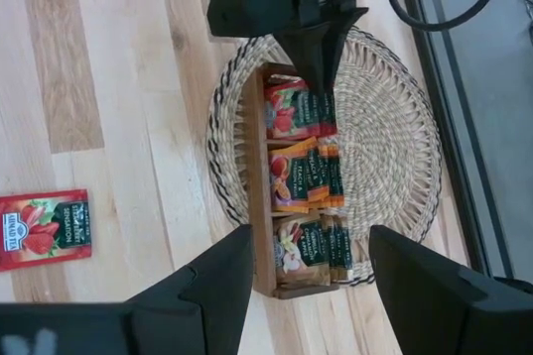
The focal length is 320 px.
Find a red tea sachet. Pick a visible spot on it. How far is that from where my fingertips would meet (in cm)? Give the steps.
Where the fingertips would meet: pixel (313, 235), depth ≈ 10.9 cm
Red tea sachet: pixel (39, 221), depth ≈ 28.9 cm
Ahead = object depth - fingertip depth = 28.9 - 10.9 = 18.0 cm
Right of the fingertips ≈ -23.1 cm
Down from the fingertips ≈ 1.9 cm
Distance = √(ahead² + right² + down²) = √(18.0² + (-23.1)² + 1.9²) = 29.3 cm
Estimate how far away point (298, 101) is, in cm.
35.1
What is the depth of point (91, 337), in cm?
3.6
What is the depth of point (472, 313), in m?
0.057
